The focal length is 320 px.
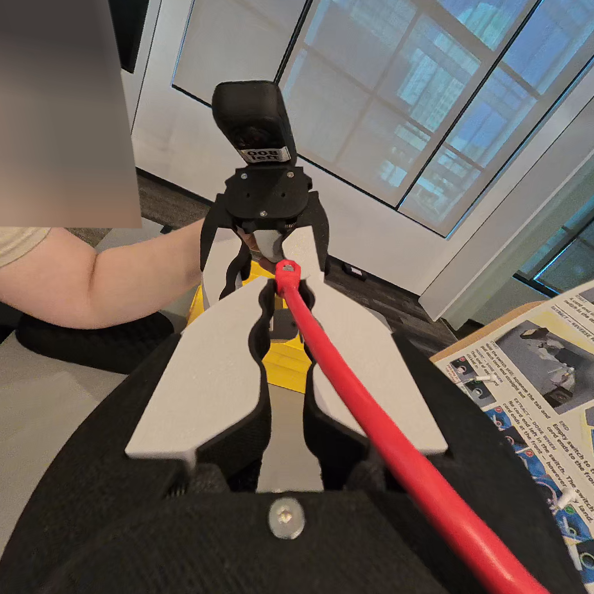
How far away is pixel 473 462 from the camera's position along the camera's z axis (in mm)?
62

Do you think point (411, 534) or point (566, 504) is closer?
point (411, 534)

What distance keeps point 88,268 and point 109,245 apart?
0.825 ft

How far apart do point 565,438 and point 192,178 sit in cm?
296.8

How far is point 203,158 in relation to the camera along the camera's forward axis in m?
2.690

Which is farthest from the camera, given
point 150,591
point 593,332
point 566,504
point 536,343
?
point 536,343

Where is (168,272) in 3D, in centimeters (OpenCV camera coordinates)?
(-16.1, -3.1, 38.7)

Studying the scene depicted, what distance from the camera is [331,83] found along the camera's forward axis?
101.06 inches

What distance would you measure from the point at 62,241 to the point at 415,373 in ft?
1.377

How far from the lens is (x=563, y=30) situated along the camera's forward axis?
2.561m

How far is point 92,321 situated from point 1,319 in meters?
0.233

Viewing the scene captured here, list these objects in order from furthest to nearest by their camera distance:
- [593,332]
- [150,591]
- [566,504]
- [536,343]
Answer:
[536,343] → [593,332] → [566,504] → [150,591]

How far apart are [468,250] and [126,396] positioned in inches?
152.02

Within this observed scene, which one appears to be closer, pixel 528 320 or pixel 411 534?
pixel 411 534

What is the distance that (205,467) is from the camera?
0.060 m

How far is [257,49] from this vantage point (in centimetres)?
237.5

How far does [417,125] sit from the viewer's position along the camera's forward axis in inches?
111.37

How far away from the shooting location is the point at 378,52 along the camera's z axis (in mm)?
2496

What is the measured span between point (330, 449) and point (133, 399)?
0.048 metres

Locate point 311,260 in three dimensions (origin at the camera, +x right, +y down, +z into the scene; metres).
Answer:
(0.010, -0.029, 0.248)

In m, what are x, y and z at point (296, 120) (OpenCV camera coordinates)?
(-0.015, -1.509, 2.681)

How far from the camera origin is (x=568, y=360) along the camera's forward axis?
0.392m

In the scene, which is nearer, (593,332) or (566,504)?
(566,504)
